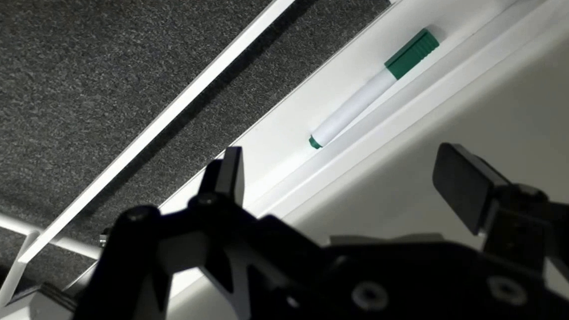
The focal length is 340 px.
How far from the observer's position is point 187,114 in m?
1.043

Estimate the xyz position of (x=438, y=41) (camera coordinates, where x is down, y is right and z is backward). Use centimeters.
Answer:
(-10.0, 13.0, -28.5)

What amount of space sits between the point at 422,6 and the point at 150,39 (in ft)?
2.597

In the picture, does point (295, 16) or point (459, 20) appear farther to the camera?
point (295, 16)

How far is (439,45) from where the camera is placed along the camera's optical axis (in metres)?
0.283

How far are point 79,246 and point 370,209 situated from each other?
1167 mm

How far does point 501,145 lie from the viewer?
0.507 metres

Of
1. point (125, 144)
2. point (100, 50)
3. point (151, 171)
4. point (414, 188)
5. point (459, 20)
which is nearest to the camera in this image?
point (459, 20)

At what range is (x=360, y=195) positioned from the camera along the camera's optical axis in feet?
2.082

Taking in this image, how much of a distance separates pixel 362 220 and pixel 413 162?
0.447 feet

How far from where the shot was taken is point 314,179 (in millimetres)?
327

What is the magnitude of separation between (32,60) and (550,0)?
104.9 centimetres

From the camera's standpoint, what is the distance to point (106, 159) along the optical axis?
1090 millimetres

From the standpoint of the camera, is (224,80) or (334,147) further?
(224,80)

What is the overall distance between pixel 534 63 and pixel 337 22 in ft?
1.761

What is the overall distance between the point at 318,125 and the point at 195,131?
32.83 inches

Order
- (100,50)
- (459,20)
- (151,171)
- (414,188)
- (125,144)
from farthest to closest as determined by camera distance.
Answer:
(151,171), (125,144), (100,50), (414,188), (459,20)

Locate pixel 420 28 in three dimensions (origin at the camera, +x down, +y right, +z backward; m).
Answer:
(-0.108, 0.111, -0.276)

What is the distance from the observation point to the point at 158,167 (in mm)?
1150

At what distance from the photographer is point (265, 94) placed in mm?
1044

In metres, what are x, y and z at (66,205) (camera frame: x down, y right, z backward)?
(0.157, -0.744, -1.179)

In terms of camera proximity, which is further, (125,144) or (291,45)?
(125,144)

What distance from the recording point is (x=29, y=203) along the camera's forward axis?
1.147 metres
